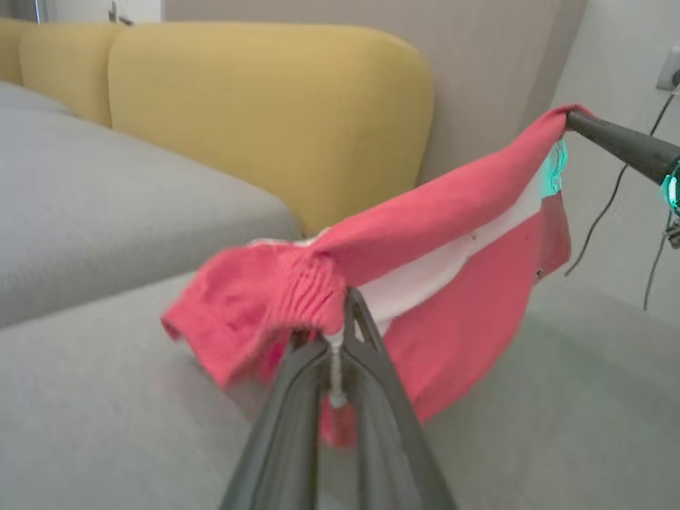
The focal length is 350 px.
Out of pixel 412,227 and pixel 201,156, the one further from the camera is pixel 201,156.
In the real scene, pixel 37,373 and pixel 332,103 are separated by 61.3 centimeters, point to point.
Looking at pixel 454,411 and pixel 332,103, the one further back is pixel 332,103.
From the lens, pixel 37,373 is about 18.8 centimeters away.
